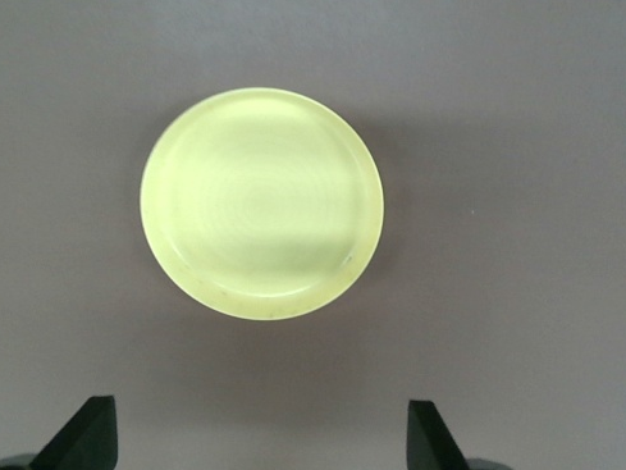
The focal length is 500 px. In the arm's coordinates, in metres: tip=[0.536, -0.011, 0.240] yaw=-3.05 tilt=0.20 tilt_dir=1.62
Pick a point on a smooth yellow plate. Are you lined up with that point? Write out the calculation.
Smooth yellow plate: at (260, 204)
Going straight down, the gripper lands at: (283, 208)
Gap right in the picture ≈ -0.019 m
Gap up in the picture ≈ 0.004 m
Picture right, in the arm's axes = (cos(yaw), sin(yaw)) = (cos(-3.05), sin(-3.05)) = (-0.996, -0.091)
Picture up, in the arm's axes = (-sin(yaw), cos(yaw)) = (0.091, -0.996)
Move = gap right · picture right + gap up · picture up = -0.019 · (-0.996, -0.091) + 0.004 · (0.091, -0.996) = (0.019, -0.002) m
New position = tip + move = (0.536, -0.011) + (0.019, -0.002) = (0.555, -0.013) m
Distance to move = √(0.019² + (-0.002)²) = 0.019 m
Lined up (within 0.02 m)? 0.019 < 0.02, so yes
